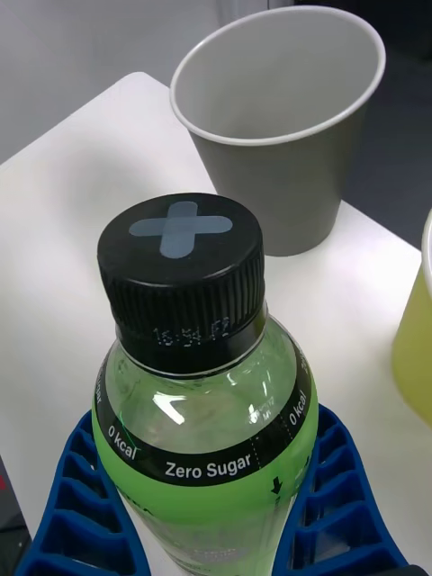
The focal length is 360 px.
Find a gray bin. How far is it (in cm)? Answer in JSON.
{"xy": [279, 152], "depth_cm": 31.1}
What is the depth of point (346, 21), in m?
0.357
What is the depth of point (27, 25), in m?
1.303
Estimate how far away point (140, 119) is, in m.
0.733
